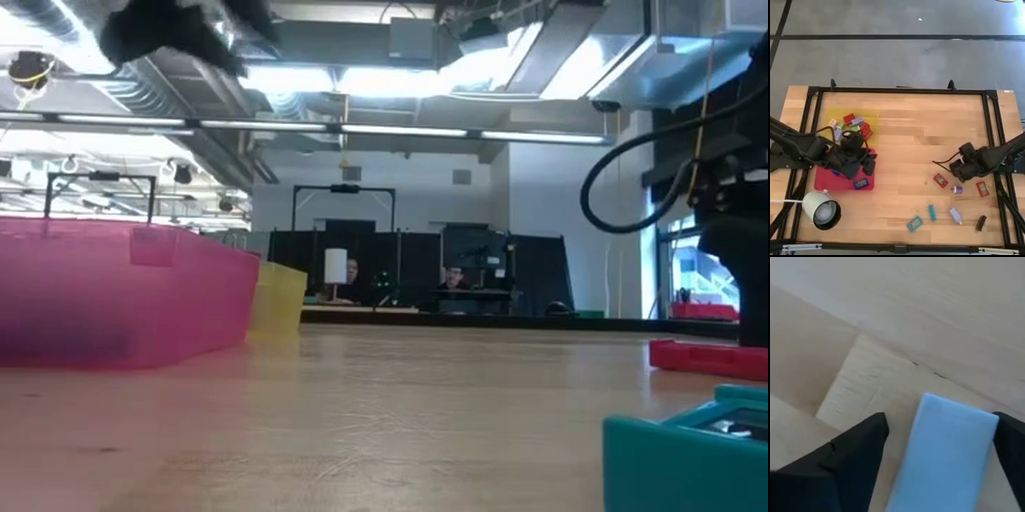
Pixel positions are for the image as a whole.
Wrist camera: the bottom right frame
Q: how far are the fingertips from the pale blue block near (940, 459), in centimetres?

Around 2.0 cm.

